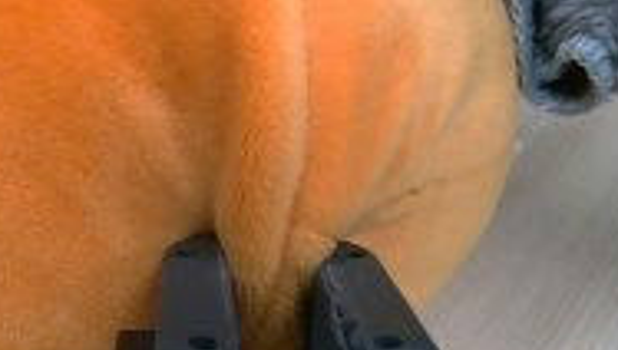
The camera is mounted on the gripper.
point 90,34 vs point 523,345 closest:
Point 90,34
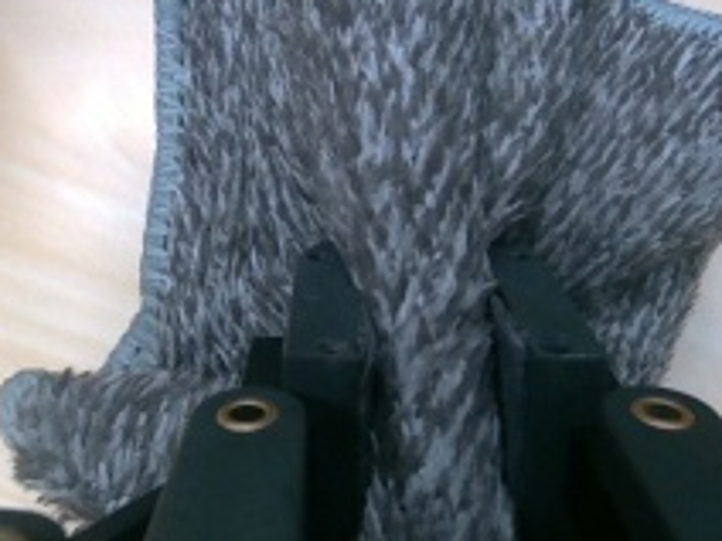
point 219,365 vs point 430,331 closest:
Point 430,331
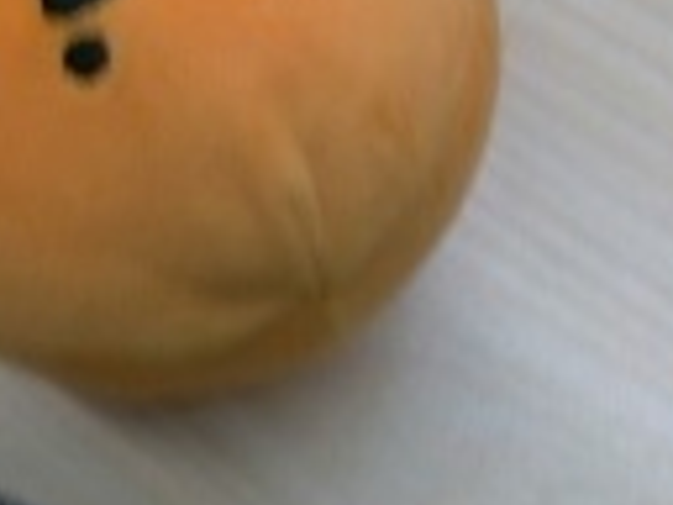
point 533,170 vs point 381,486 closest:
Point 381,486
